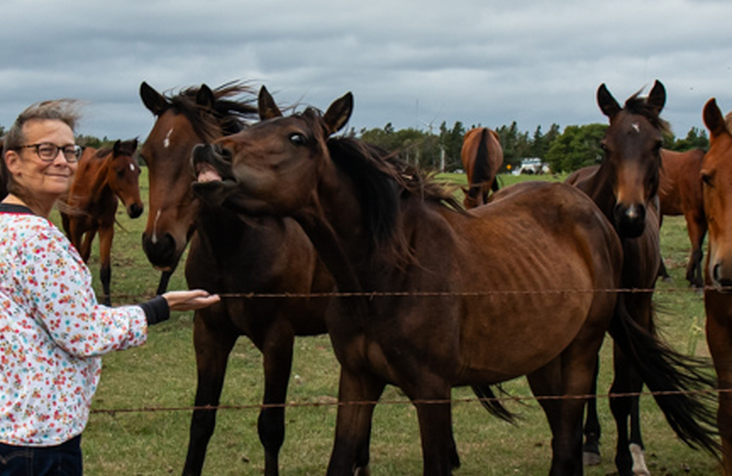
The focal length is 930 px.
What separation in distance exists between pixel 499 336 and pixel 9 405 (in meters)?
2.45

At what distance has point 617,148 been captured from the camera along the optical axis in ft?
18.5

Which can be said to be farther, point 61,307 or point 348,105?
point 348,105

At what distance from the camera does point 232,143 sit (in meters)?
3.62

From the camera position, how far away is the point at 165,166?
5258 millimetres

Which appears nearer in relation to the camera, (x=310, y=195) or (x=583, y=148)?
(x=310, y=195)

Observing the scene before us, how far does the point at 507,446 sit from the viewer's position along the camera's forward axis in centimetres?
726

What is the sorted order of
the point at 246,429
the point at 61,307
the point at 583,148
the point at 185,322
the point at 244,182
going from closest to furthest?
the point at 61,307 → the point at 244,182 → the point at 246,429 → the point at 185,322 → the point at 583,148

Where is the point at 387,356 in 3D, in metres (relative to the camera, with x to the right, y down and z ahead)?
(0.09, 0.52, 4.11)

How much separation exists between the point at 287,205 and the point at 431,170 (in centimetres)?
137

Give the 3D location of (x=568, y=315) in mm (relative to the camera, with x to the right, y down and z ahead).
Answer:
(1032, 404, 4864)

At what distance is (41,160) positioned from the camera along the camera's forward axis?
2.82m

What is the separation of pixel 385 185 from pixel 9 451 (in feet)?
6.61

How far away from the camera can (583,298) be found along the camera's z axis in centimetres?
499

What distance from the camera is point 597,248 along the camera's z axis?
17.5 feet

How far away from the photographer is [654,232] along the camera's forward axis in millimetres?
6193

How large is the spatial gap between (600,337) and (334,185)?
2.13 metres

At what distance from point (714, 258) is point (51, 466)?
357 centimetres

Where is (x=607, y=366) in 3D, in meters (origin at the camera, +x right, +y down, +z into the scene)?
(2.60, 1.41, 10.29)

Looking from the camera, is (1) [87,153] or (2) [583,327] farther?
(1) [87,153]

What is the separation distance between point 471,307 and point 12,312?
2278 millimetres

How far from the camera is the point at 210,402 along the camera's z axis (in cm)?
538

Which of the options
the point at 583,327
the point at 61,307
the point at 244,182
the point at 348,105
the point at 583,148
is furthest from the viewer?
the point at 583,148
